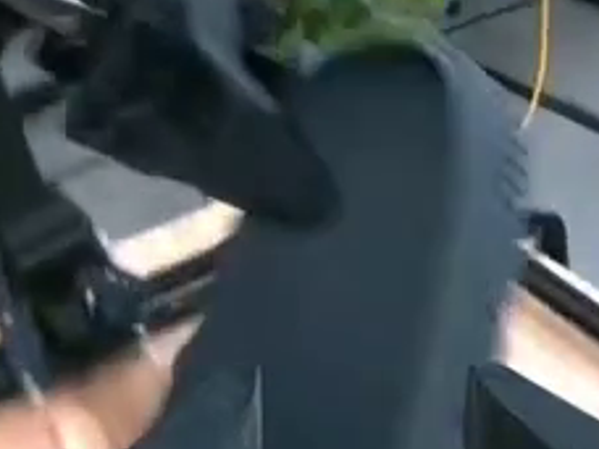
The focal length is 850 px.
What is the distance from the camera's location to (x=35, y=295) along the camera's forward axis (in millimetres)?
744

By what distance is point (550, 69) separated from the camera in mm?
3184

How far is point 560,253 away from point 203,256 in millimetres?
349

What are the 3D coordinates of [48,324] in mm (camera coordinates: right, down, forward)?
(-225, 90, 760)

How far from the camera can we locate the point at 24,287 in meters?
0.730

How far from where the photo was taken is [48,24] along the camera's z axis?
0.227 meters

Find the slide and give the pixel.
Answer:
(353,303)

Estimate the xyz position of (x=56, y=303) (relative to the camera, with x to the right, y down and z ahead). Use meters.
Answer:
(-0.218, 0.071, 0.760)

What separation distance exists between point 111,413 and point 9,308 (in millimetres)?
130

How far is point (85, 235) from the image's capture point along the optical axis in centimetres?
75.0

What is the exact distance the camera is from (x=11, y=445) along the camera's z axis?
0.705 metres

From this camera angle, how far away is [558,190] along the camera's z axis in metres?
2.506

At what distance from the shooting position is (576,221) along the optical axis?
7.701 feet
